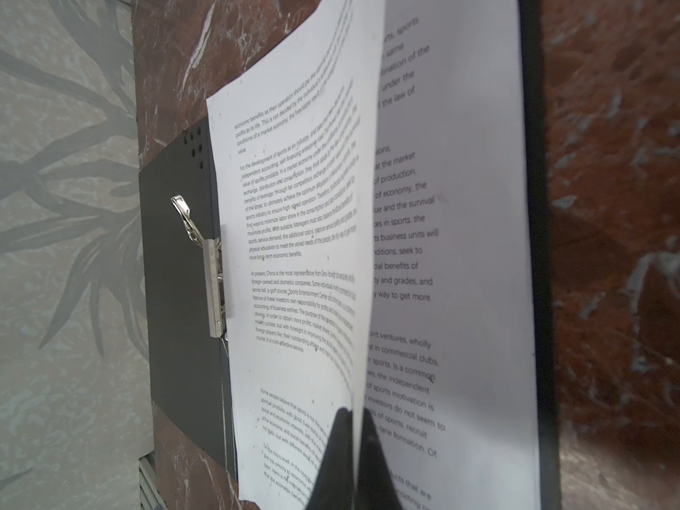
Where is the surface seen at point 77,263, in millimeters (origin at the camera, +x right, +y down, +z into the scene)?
(-400, 12, 452)

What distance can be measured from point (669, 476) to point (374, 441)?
0.282 ft

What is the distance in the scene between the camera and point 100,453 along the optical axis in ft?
1.554

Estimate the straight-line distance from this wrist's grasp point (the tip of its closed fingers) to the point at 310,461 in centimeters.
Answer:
11.4

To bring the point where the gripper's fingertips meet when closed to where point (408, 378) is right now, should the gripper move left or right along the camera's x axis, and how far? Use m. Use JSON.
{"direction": "right", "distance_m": 0.029}

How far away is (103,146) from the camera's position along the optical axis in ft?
1.543

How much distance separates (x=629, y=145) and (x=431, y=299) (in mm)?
78

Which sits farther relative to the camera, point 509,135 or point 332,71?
point 332,71

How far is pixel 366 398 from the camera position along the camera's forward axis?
149mm

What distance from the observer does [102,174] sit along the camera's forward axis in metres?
0.470

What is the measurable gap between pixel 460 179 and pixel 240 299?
0.181 metres

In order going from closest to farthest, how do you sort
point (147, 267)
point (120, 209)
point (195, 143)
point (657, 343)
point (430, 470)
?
point (657, 343) → point (430, 470) → point (195, 143) → point (147, 267) → point (120, 209)

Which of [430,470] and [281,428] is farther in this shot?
[281,428]

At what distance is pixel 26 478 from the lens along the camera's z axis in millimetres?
417

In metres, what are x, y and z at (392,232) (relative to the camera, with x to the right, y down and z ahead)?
(0.024, -0.010, 0.134)

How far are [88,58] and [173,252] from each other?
0.361 m

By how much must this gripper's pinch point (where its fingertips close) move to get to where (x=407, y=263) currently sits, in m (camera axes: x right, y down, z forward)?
(0.028, -0.047, 0.035)

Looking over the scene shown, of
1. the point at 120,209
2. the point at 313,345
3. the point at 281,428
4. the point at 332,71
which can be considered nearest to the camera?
the point at 332,71

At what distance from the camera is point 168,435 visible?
1.295 ft

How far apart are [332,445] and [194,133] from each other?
0.966ft

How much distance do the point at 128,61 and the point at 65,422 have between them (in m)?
0.544

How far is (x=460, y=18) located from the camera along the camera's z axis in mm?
109

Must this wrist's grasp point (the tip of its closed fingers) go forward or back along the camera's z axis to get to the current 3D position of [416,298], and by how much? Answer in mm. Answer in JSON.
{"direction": "forward", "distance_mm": 33}

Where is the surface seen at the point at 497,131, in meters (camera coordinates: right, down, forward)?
(0.057, -0.042, 0.102)

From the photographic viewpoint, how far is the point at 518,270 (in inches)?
3.92

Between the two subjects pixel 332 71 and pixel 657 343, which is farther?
pixel 332 71

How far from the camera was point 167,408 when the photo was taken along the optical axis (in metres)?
0.378
